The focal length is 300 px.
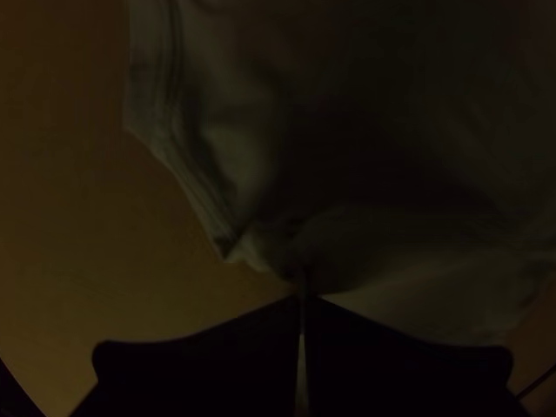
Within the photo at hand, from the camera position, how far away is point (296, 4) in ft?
0.426

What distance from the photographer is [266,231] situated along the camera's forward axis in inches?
5.20

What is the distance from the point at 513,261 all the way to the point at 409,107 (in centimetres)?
11.6

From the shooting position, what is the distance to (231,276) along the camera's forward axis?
0.532 ft

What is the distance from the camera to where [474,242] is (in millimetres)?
138

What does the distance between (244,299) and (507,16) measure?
0.262 meters

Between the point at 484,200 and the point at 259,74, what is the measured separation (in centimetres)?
13.5

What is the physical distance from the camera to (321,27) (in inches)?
5.26

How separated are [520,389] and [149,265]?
15.10 inches

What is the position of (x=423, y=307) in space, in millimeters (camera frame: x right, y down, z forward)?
(81, 56, 149)

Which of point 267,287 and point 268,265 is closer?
point 268,265

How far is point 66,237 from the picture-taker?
0.155 meters

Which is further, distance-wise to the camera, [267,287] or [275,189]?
[267,287]

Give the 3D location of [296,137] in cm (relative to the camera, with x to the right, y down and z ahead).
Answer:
(0.8, -3.0, 12.7)

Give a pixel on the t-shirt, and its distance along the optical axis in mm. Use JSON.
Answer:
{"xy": [426, 245], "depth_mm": 135}

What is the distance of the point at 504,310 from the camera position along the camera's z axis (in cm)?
14.8

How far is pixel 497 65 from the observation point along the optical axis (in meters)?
0.139
